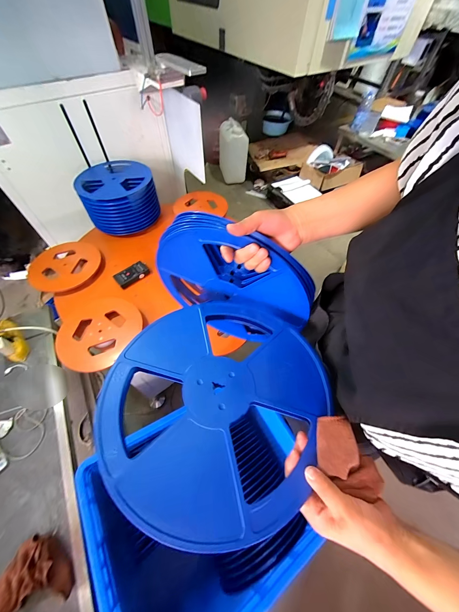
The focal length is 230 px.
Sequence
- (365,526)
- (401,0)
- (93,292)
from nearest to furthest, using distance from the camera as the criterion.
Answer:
(365,526)
(93,292)
(401,0)

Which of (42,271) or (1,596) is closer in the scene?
(1,596)

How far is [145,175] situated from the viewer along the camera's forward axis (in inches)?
40.95

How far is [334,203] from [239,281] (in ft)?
0.659

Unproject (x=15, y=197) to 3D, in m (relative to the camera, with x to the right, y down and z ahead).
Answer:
(-0.977, -0.498, 1.063)

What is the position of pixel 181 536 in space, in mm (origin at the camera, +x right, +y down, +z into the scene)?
(-49, 237, 238)

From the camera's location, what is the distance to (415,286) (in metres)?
0.184

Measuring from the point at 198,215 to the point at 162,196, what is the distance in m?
1.294

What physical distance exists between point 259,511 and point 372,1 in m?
2.580

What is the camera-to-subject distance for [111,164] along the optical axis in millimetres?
1116

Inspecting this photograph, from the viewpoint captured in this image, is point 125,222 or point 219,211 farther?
point 219,211

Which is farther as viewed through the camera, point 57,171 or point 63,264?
point 57,171

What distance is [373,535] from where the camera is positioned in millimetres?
239

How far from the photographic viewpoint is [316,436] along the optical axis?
0.976 feet

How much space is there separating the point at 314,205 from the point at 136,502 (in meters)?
0.447

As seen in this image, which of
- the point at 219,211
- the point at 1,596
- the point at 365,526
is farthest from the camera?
the point at 219,211

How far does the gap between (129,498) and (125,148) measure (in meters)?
1.363

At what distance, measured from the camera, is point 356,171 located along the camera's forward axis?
2027mm

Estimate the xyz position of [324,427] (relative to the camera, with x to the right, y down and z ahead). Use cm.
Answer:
(11.7, 15.0, 28.7)

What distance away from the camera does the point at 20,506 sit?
23.51 inches

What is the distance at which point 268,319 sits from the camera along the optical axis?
16.34 inches

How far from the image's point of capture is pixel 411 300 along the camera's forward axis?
188mm

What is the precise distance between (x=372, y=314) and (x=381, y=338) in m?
0.025
